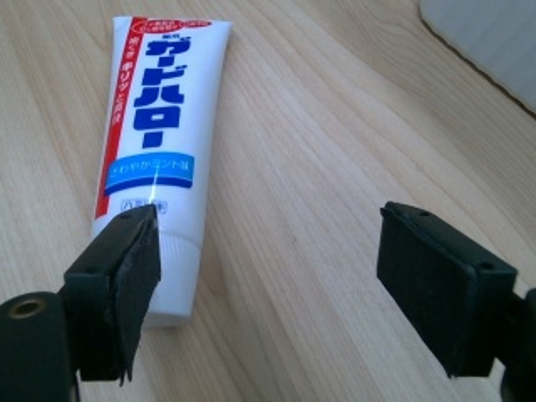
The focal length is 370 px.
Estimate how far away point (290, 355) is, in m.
0.143
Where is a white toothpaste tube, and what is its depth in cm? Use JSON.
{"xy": [170, 51], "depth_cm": 16.7}
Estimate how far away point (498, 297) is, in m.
0.066
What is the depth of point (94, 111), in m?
0.178
